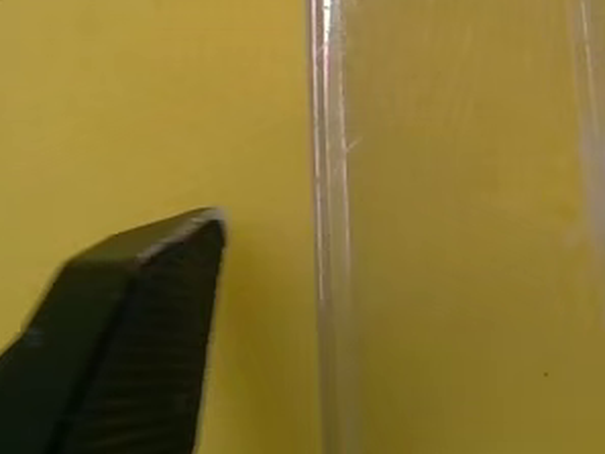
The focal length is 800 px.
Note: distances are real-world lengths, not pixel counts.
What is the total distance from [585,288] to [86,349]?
0.06m

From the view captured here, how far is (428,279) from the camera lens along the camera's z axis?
99 millimetres

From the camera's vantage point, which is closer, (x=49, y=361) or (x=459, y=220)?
(x=49, y=361)

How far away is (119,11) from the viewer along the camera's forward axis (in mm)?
111

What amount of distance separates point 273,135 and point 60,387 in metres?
0.05

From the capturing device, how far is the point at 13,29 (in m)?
0.11

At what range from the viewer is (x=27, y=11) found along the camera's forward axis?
0.11 m

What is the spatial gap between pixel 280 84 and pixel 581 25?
1.57 inches

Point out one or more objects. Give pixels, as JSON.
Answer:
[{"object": "clear cover", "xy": [485, 218]}]

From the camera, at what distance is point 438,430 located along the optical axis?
93mm

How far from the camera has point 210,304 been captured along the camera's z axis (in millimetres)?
96

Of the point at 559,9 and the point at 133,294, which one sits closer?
the point at 133,294

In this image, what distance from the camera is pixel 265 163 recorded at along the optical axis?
0.337ft

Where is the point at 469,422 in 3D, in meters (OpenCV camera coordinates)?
(0.020, 0.023, 0.093)

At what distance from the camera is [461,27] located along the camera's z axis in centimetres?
10.2

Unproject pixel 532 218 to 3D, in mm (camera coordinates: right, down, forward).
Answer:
(29, -1, 99)

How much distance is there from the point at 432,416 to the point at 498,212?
26 millimetres
